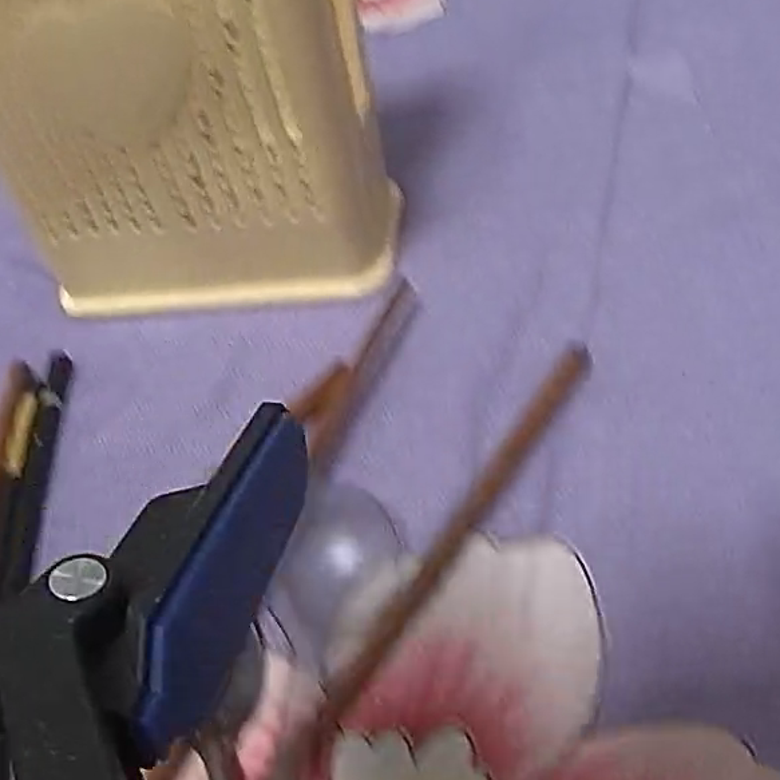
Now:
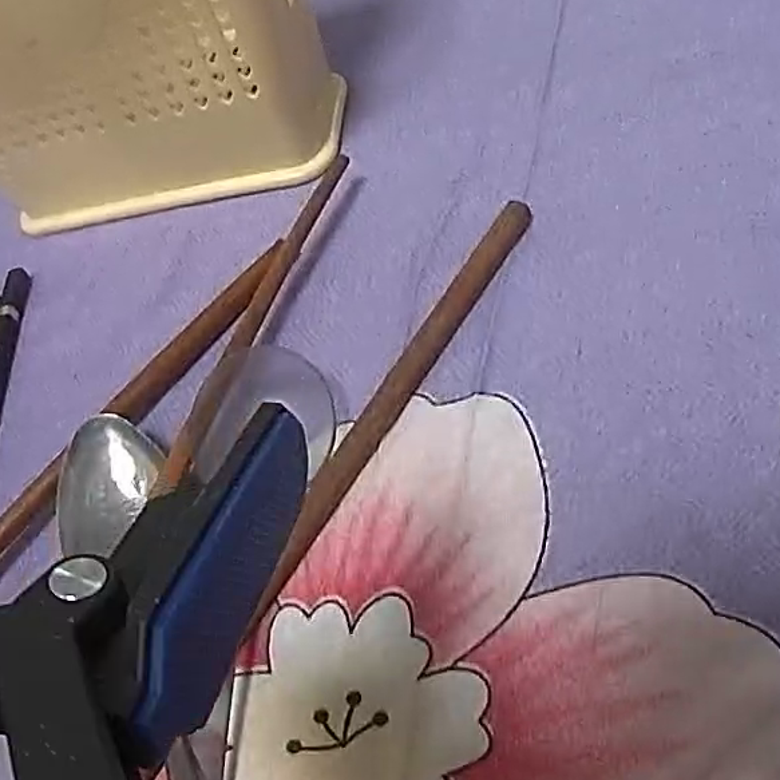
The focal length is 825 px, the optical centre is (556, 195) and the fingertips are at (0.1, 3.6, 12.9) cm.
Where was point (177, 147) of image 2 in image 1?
[231, 249]
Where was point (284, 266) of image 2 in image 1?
[342, 388]
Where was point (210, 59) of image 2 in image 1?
[271, 155]
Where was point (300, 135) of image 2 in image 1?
[357, 247]
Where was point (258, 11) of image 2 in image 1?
[327, 123]
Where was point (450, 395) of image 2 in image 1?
[510, 536]
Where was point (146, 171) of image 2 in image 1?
[198, 268]
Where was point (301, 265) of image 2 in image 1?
[360, 390]
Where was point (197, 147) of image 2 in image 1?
[251, 251]
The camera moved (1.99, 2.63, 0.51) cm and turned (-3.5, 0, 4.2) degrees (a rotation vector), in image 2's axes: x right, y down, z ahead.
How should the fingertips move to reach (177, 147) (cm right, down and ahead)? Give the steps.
Same point in image 1: (231, 249)
Lens distortion: too large to triangulate
Estimated depth ≈ 25.1 cm
Right of the camera ≈ -12.5 cm
Down from the camera ≈ -1.6 cm
From the fingertips = (right, down, depth) − fingertips = (-12.5, -1.6, 25.1) − (0.1, 3.6, 12.9) = (-12.6, -5.2, 12.2) cm
Between the fingers? no
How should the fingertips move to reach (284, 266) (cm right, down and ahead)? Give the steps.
Same point in image 1: (342, 388)
Lens distortion: too large to triangulate
Estimated depth ≈ 22.5 cm
Right of the camera ≈ -7.7 cm
Down from the camera ≈ 2.0 cm
From the fingertips = (right, down, depth) − fingertips = (-7.7, 2.0, 22.5) − (0.1, 3.6, 12.9) = (-7.8, -1.6, 9.6) cm
Between the fingers? no
